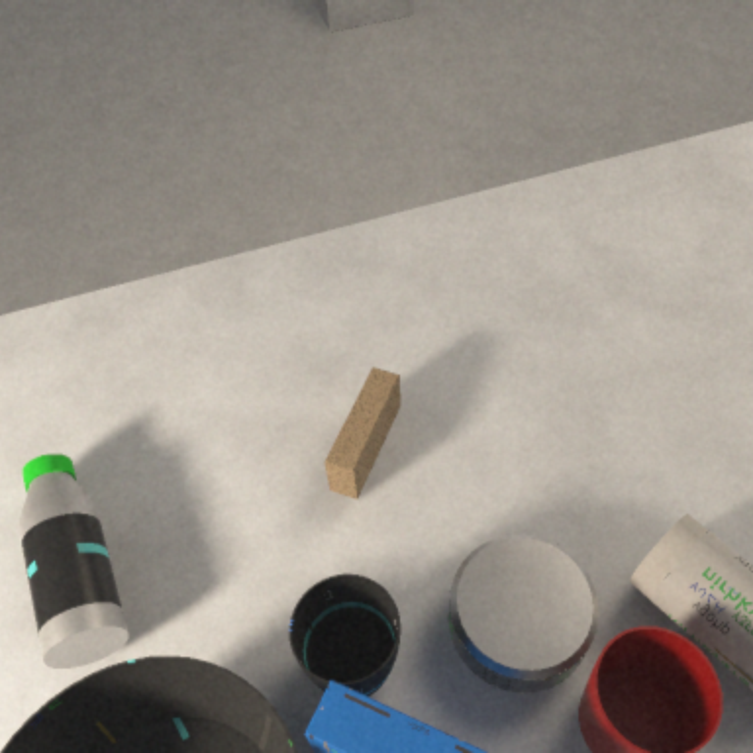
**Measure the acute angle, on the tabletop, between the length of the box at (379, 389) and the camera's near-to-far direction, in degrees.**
about 26 deg

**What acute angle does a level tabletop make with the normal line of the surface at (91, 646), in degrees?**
about 0 deg

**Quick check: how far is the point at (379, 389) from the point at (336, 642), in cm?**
about 16 centimeters

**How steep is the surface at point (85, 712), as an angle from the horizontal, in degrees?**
about 77 deg

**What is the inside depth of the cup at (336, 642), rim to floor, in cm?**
about 6 centimeters

